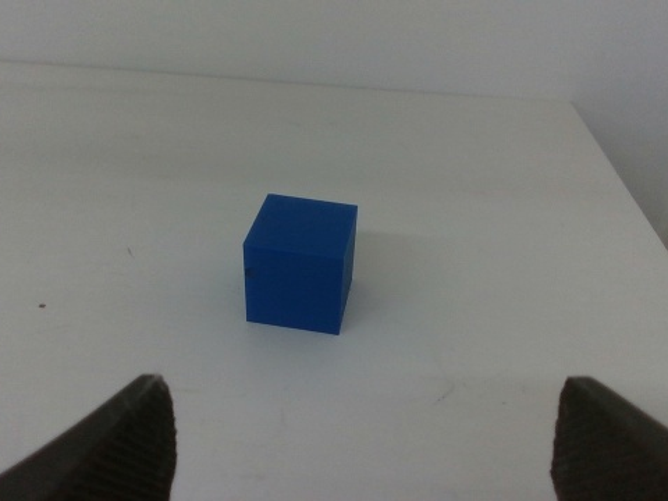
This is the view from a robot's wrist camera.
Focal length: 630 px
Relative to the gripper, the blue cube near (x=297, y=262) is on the left.
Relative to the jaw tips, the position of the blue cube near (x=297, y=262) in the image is higher.
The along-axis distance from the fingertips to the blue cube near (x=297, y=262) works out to 0.18 metres.
